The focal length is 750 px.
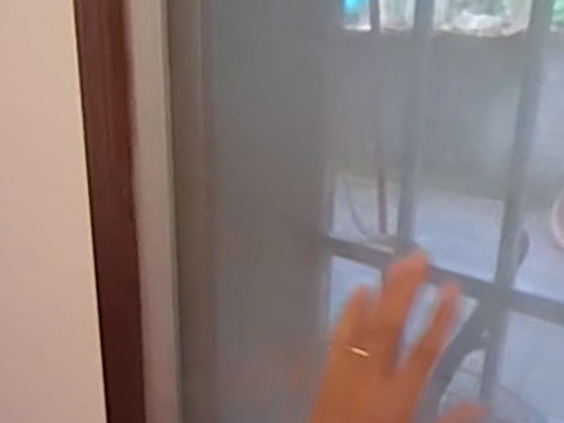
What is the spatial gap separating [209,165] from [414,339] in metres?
0.271

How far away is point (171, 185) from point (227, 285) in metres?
0.127

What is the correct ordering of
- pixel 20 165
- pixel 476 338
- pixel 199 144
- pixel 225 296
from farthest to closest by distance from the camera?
1. pixel 20 165
2. pixel 476 338
3. pixel 225 296
4. pixel 199 144

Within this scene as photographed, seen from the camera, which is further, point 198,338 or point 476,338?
point 476,338

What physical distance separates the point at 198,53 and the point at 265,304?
264 mm

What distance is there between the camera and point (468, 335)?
2.803 feet

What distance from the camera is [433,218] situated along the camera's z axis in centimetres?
76.6

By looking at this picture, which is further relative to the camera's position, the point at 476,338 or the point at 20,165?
the point at 20,165

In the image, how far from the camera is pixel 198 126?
64.6 centimetres

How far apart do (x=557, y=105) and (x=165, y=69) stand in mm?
323

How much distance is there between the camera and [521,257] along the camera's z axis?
0.725 metres

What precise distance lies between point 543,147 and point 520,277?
0.122 meters

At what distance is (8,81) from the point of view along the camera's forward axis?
5.622 feet

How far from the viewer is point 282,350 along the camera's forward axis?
2.602 ft

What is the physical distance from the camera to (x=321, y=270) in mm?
829

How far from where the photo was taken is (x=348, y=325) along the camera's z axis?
512mm

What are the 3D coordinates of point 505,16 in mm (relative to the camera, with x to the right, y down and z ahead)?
(182, -161, 685)

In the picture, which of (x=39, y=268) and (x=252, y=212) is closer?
(x=252, y=212)

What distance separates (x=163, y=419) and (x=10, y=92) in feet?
4.082

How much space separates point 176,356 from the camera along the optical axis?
27.23 inches

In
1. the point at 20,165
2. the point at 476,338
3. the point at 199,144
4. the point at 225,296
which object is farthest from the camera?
the point at 20,165

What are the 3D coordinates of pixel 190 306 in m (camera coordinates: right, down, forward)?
(-0.086, 0.089, 0.691)

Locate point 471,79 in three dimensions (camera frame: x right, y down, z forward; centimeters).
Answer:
(16.3, -11.5, 71.5)
